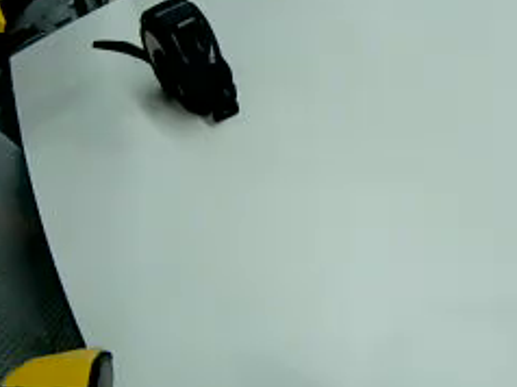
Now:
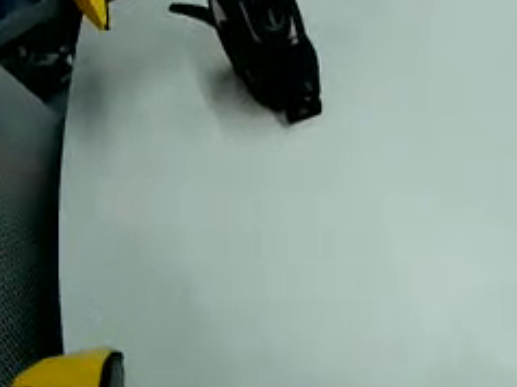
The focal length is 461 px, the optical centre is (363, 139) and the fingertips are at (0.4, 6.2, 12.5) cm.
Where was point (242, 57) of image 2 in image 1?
[174, 80]
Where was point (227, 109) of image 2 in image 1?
[160, 128]
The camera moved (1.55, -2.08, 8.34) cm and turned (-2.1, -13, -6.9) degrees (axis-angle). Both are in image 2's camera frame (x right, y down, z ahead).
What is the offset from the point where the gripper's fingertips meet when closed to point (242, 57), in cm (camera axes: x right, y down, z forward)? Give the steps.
In image 1: (174, 80)
Lens distortion: too large to triangulate
Estimated depth: about 27.5 cm
Right of the camera: about -7.5 cm
Down from the camera: about -5.1 cm
From the fingertips = (right, down, depth) - fingertips = (-7.5, -5.1, 27.5) - (0.4, 6.2, 12.5) = (-7.9, -11.3, 15.0) cm
Would the fingertips close on that exact spot? no
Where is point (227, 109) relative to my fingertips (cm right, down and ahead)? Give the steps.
In image 1: (160, 128)
Lens distortion: too large to triangulate
Estimated depth: about 29.4 cm
Right of the camera: about -9.0 cm
Down from the camera: about -2.0 cm
From the fingertips = (right, down, depth) - fingertips = (-9.0, -2.0, 29.4) - (0.4, 6.2, 12.5) = (-9.4, -8.2, 16.9) cm
Would the fingertips close on that exact spot? no
